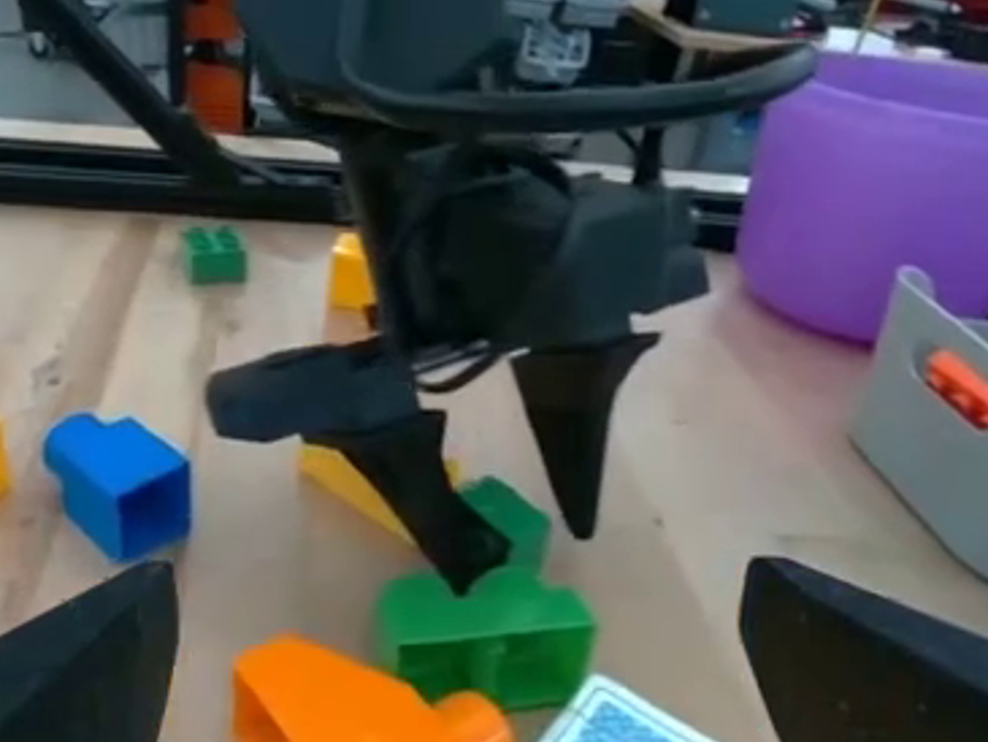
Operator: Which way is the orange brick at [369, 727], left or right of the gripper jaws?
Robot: Left.
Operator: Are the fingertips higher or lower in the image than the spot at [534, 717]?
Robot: Higher.
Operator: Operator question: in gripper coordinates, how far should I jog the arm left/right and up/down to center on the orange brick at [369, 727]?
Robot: Left 11 mm, then down 92 mm.
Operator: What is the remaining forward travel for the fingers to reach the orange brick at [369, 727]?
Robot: 89 mm.
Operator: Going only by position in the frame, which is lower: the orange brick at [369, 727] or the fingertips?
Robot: The orange brick at [369, 727].
